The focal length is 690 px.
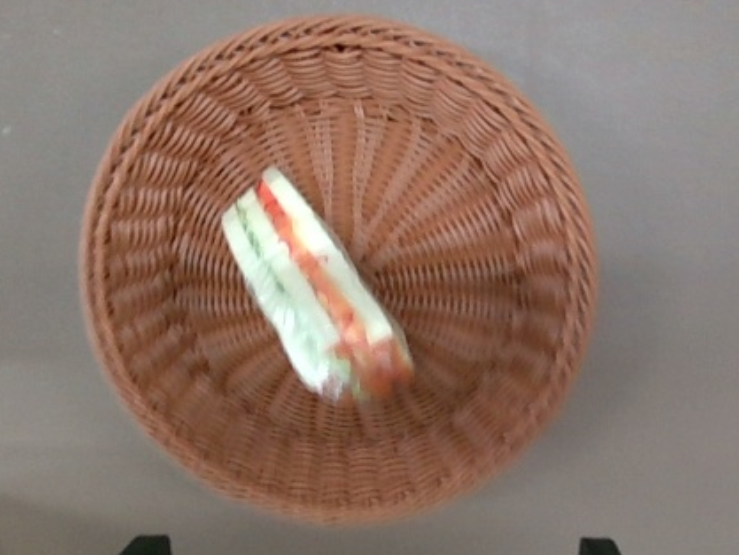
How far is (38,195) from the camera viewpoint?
45.9cm

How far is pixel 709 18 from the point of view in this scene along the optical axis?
0.402 meters

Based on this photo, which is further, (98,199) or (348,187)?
(348,187)

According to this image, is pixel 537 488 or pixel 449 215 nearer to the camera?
pixel 449 215

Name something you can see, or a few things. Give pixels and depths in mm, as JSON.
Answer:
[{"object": "sandwich", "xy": [318, 309], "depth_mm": 346}]

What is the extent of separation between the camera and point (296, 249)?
0.375 metres

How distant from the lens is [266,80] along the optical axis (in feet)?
1.322

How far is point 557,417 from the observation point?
453mm

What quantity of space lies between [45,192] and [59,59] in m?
0.082

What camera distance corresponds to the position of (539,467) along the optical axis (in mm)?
460

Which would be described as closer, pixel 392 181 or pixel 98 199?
pixel 98 199

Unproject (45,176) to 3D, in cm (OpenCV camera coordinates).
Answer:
(-20.3, -6.2, 45.7)

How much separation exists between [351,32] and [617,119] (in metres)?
0.170

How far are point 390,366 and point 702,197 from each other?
234 millimetres

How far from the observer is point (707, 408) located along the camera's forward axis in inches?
17.42

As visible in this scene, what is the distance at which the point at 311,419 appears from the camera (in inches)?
17.92

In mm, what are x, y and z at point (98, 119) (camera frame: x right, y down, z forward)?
(-166, -96, 447)

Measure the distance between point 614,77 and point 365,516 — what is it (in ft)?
1.010
